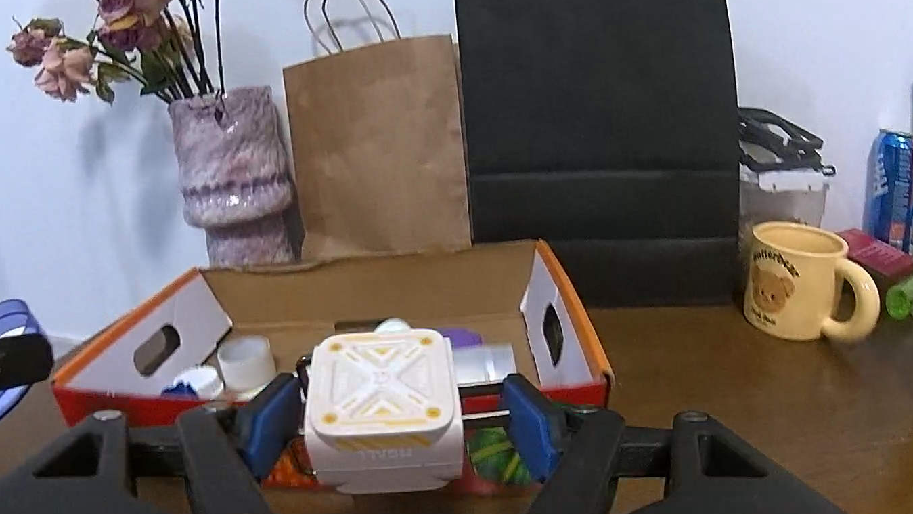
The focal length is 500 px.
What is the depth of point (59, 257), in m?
0.827
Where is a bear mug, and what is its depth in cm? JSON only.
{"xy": [800, 266], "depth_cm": 30.5}
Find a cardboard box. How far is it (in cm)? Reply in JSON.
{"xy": [510, 294], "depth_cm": 44.0}
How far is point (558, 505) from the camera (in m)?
0.062
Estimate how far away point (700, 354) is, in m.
0.337
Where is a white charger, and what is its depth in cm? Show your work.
Pixel: (383, 425)
Opposite edges: (305, 417), (460, 406)
Apparent span = √((460 − 305)² + (417 − 406)²) = 155 px
Actual span ≈ 3.8 cm
Distance = focal length × actual span / apparent span = 500 × 3.8 / 155 = 12.3 cm
